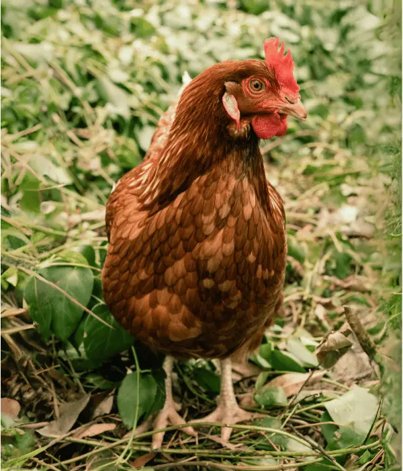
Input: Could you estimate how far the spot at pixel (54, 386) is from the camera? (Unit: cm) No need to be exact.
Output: ~87 cm
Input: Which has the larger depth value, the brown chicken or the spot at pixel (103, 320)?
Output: The spot at pixel (103, 320)
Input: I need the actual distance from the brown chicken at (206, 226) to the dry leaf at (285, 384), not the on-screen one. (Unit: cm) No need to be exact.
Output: ~25 cm
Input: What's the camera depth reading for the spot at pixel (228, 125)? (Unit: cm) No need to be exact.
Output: ~71 cm
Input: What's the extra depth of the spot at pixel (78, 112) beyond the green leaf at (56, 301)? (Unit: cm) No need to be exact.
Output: ~37 cm
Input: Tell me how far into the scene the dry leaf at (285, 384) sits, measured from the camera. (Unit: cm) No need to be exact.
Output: ~89 cm
